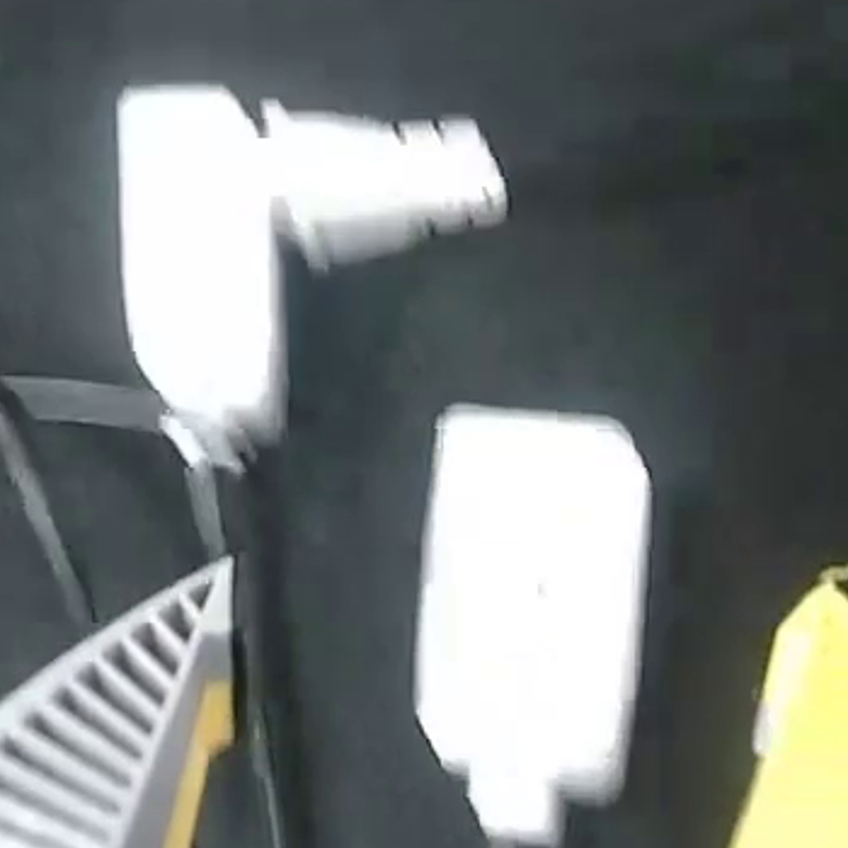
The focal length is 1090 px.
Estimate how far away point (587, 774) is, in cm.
16.4
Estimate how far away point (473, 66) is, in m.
0.22
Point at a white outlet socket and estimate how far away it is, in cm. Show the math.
Position in the image: (531, 575)
Edge pixels: (512, 845), (547, 413)
Apparent size = sqrt((547 - 512)^2 + (845 - 413)^2) = 433 px
True size ≈ 6.7 cm
Depth = focal length * true size / apparent size = 1090 * 6.7 / 433 = 16.9 cm
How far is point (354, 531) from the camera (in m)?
0.19
